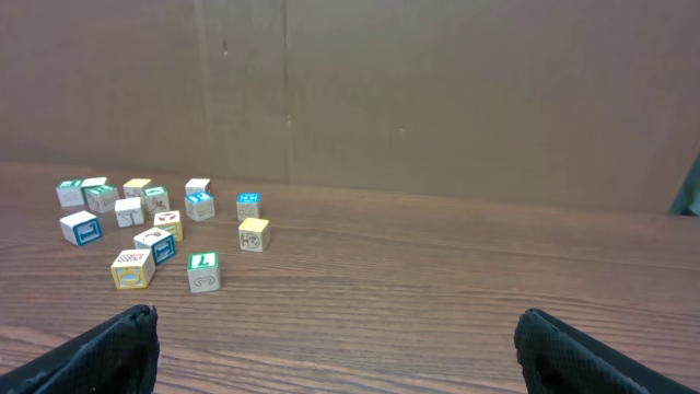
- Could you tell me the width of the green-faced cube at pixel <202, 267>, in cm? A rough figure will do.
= 3
